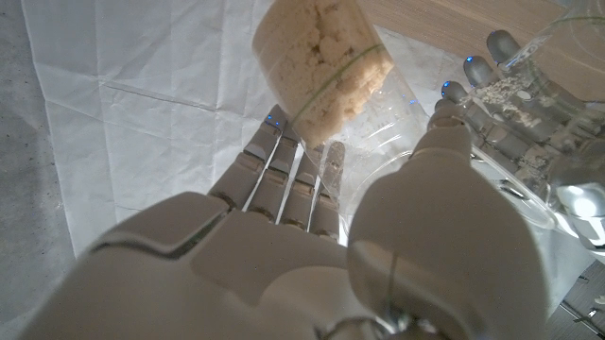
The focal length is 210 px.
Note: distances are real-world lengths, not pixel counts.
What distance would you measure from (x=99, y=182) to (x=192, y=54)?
0.407m

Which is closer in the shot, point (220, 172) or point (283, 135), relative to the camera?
point (283, 135)

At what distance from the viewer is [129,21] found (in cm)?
43.6

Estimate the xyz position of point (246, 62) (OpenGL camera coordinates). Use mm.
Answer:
(-134, 238, -471)

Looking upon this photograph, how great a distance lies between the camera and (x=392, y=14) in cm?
38.4

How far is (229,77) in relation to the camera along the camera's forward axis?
1.574 ft

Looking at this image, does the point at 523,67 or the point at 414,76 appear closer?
the point at 523,67

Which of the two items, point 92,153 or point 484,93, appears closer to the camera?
point 484,93

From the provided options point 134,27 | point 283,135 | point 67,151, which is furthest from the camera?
point 67,151

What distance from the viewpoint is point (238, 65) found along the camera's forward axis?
18.60 inches

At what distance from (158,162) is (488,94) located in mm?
650

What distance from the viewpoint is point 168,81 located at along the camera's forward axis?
1.567 ft

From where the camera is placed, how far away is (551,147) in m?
0.177

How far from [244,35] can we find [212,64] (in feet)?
0.306

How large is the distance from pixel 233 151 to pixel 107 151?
0.314 meters

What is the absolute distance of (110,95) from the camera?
1.576 feet

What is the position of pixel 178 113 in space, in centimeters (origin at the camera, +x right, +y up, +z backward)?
(-30.7, 14.1, -50.3)

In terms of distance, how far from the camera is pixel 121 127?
506mm

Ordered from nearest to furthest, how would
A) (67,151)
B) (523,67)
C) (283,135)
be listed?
(283,135), (523,67), (67,151)

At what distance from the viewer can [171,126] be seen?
0.512 metres

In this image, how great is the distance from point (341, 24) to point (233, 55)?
0.453 m

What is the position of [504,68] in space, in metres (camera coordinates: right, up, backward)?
(0.157, 0.080, -0.166)

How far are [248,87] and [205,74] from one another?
0.097 metres
